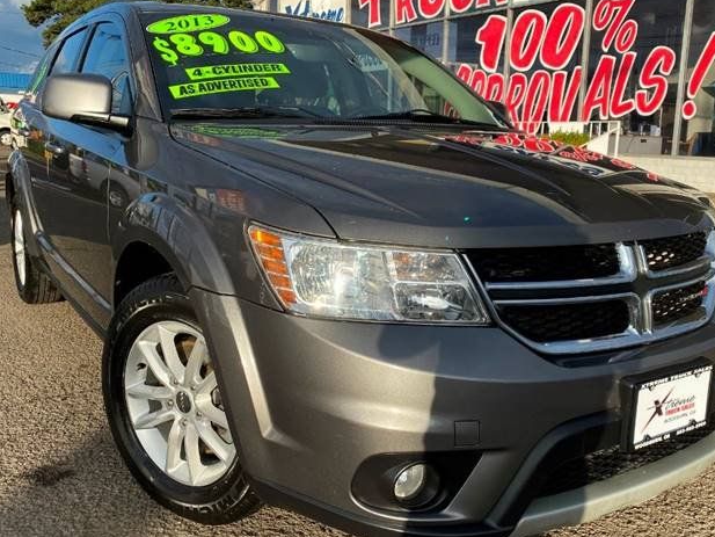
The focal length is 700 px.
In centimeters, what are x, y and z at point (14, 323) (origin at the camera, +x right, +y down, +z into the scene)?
(-202, 32, 425)

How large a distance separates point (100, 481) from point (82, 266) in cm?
96

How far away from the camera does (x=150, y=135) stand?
96.8 inches

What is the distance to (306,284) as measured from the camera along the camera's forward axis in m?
1.71

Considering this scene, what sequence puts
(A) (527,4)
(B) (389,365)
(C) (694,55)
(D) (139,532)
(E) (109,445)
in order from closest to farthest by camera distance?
(B) (389,365) → (D) (139,532) → (E) (109,445) → (C) (694,55) → (A) (527,4)

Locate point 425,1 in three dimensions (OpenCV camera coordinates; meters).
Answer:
(1.52, -5.92, 15.51)

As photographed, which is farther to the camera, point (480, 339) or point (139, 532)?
point (139, 532)

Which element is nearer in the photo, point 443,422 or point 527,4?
point 443,422

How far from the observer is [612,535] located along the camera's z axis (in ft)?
7.33

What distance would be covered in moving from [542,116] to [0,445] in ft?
38.4

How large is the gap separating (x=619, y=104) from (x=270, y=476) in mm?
11057

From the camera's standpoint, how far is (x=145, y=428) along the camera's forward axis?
7.57ft

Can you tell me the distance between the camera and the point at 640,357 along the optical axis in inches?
71.1

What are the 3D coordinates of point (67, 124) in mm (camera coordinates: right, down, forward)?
(-1350, -672, 3347)

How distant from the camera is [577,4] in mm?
11933

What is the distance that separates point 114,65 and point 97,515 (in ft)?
5.95

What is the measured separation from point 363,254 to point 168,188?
810 mm

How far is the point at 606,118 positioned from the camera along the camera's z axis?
37.8ft

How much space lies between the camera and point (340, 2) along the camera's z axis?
62.9 feet

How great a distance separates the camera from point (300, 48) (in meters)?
3.08

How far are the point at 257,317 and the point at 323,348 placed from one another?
21 centimetres

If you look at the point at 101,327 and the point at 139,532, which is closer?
the point at 139,532

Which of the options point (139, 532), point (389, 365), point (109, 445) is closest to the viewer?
point (389, 365)
